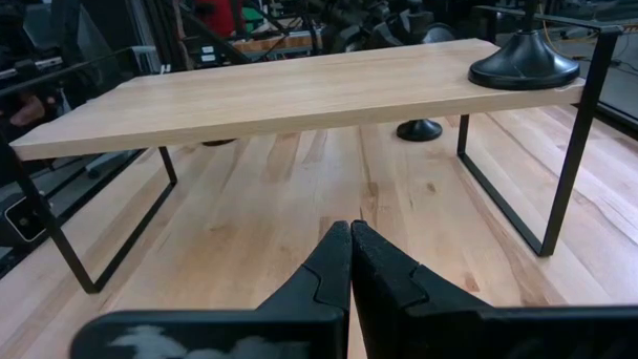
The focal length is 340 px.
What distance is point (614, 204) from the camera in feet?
1.084

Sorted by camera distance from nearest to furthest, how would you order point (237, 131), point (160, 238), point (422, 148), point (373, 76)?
point (237, 131) < point (373, 76) < point (160, 238) < point (422, 148)

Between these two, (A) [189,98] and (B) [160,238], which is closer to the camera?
(A) [189,98]

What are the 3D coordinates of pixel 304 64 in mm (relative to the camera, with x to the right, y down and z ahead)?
(-15, -119, 358)

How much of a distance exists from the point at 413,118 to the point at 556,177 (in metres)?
0.261

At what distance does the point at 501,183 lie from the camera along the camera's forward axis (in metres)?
0.385

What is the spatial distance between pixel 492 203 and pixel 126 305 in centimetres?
36.3

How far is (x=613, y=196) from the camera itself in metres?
0.340

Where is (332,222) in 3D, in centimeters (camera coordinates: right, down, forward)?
(1.4, 4.5, 36.2)

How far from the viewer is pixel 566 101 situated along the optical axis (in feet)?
0.714

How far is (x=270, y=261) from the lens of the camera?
32.1cm

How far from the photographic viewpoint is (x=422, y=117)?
0.733 feet

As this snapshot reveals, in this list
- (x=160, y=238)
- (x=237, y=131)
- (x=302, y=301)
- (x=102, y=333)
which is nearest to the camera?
(x=102, y=333)

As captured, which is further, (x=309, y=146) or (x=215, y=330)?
(x=309, y=146)

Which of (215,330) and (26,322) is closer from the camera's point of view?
(215,330)

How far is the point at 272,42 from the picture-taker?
158.5 cm

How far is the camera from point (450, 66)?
11.29 inches

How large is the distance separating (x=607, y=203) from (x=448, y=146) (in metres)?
0.191

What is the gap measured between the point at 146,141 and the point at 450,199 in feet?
0.977

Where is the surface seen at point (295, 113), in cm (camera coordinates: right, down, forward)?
(-1.5, -4.3, 22.7)

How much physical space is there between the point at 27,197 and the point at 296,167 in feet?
0.955

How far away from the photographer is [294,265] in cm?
31.5

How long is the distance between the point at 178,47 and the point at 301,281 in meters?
0.686
